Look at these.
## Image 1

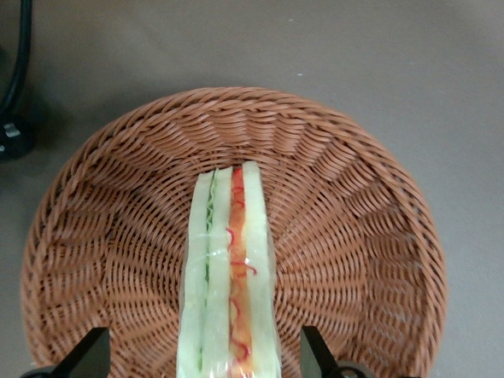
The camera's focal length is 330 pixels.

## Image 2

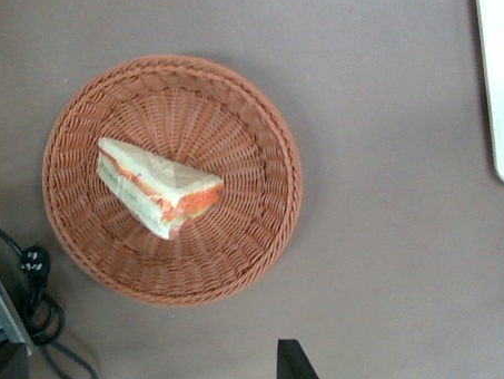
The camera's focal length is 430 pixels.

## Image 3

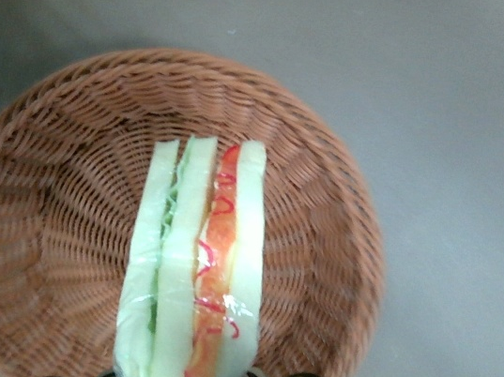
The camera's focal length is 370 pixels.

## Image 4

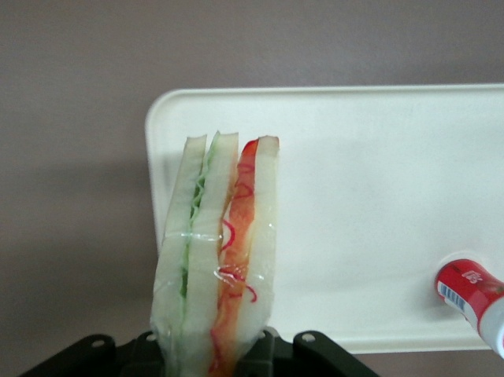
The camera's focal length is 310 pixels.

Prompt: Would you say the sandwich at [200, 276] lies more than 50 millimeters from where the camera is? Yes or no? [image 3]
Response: Yes.

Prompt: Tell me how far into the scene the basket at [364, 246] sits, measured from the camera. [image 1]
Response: Approximately 264 millimeters.

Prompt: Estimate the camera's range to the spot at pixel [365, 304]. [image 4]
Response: Approximately 309 millimeters.

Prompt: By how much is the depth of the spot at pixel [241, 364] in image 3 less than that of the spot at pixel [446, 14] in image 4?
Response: 158 millimeters.

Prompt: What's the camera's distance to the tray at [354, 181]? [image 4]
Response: Approximately 283 millimeters.

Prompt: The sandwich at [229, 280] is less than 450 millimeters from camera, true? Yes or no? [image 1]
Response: Yes.

